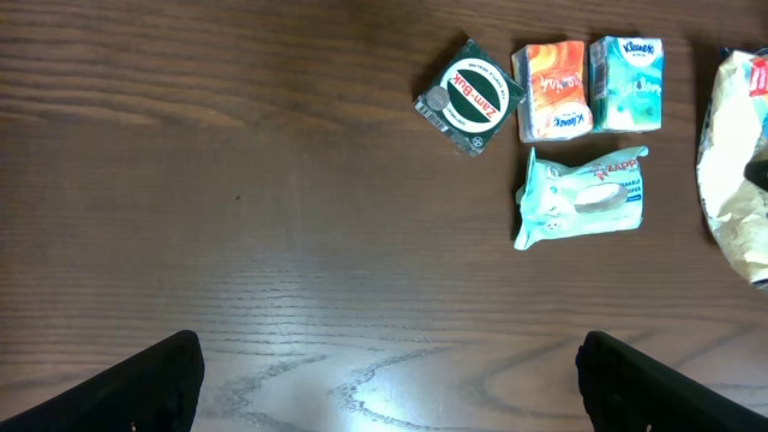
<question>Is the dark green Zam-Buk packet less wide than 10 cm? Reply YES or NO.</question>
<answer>YES</answer>
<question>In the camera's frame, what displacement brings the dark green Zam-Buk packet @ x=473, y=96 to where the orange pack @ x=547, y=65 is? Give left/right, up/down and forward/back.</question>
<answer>right 5.8 cm / up 2.5 cm / forward 0.2 cm</answer>
